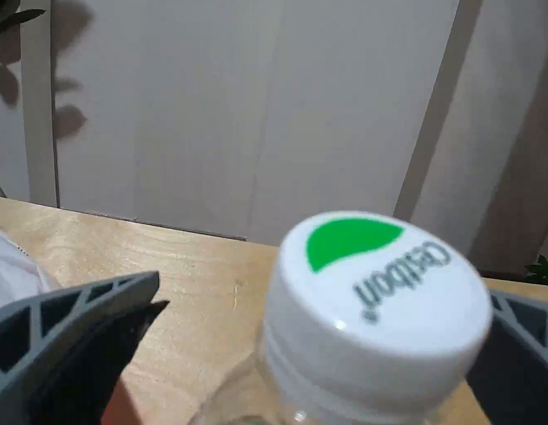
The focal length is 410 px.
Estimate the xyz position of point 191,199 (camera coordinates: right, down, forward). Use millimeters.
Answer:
(-335, -48, 1627)

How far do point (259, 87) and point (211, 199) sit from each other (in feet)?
1.63

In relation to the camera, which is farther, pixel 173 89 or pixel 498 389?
pixel 173 89

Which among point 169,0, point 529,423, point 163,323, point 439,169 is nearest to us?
point 529,423

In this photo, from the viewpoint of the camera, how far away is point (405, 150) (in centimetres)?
131.3

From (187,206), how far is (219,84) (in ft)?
1.72

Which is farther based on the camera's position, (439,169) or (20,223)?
(439,169)

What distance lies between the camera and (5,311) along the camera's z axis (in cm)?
7.7

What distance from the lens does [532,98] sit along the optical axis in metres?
1.40

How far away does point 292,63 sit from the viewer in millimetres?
1190

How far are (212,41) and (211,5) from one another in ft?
0.39

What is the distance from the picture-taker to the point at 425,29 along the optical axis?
111.8 centimetres

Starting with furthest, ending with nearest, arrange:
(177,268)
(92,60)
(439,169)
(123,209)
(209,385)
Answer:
1. (123,209)
2. (439,169)
3. (92,60)
4. (177,268)
5. (209,385)

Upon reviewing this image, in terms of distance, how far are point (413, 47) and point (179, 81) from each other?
80.6 centimetres

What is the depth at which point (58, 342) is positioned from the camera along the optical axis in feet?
0.24

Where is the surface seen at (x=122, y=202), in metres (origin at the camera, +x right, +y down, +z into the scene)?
(-0.621, -0.032, 1.648)

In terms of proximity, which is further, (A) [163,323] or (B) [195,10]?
(B) [195,10]

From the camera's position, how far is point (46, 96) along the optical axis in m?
1.39

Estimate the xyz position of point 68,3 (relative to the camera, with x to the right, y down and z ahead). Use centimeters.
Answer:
(-71.8, -70.8, 127.3)

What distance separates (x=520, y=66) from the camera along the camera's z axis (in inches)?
52.98

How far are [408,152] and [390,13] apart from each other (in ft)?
1.49

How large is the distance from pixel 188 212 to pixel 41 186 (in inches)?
22.25

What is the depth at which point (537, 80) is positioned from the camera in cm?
137.1
